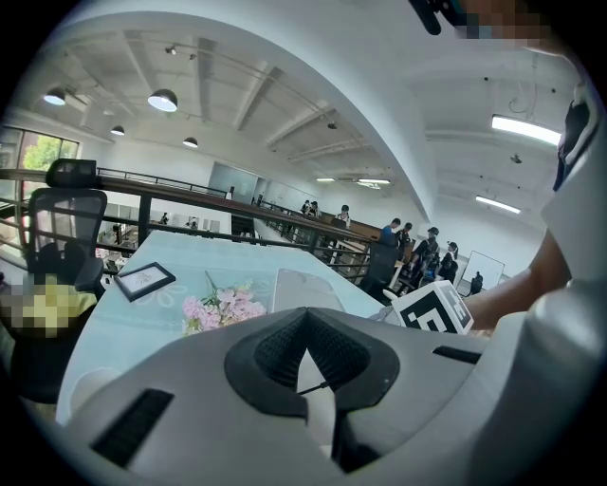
Q: Which is closer: the spot at <381, 261>, the spot at <327, 165>?
A: The spot at <381, 261>.
Q: How far does the spot at <266, 140> lie from the point of view of this shot in feet?
A: Approximately 17.4 ft.
Q: What's the distance to the spot at <181, 156> from the camera position in feet?
A: Approximately 12.9 ft.
Q: I'd like the distance from the camera to the spot at <227, 218>. Report lengths in feet.
A: Approximately 14.1 ft.
